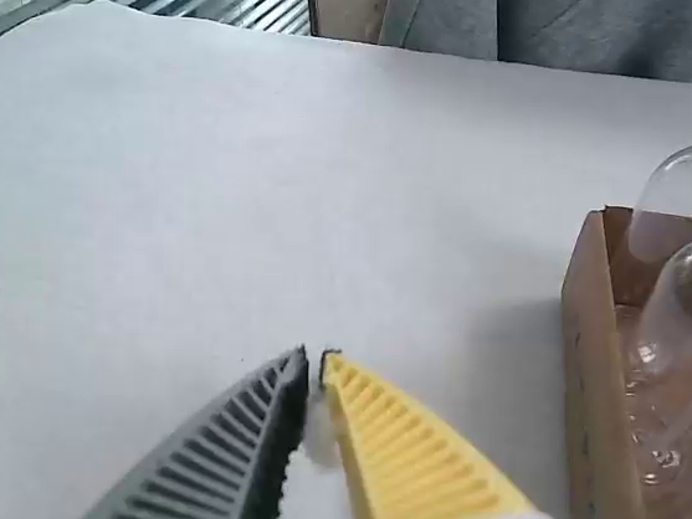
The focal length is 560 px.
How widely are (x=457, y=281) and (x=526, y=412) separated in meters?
0.087

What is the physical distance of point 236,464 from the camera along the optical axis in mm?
95

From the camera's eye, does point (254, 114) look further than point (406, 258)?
Yes

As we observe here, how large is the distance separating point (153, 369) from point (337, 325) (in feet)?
0.328

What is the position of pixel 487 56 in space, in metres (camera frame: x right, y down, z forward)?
(0.136, -0.195, 0.538)

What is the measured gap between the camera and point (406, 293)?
1.071 feet

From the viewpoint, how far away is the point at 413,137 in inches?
17.10

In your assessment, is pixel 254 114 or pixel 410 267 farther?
pixel 254 114

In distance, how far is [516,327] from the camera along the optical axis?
0.307 meters

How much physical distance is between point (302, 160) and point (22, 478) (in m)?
0.263

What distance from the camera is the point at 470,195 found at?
384mm

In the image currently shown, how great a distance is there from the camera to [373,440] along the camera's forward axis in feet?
0.350

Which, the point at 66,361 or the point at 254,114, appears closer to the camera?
the point at 66,361

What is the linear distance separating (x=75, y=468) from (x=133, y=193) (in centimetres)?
20.2

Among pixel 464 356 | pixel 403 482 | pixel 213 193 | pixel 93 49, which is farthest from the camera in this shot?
pixel 93 49

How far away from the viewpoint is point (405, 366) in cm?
29.2

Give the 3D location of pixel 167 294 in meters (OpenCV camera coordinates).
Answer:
(-0.106, 0.021, 0.333)

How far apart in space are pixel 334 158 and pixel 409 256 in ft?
0.374

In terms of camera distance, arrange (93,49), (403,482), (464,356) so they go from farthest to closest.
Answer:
(93,49), (464,356), (403,482)

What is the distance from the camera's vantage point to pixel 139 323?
1.042 ft

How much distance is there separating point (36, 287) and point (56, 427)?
4.08 inches

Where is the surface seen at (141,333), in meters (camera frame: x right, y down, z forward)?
(-0.114, 0.041, 0.313)

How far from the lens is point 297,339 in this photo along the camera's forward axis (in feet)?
1.010
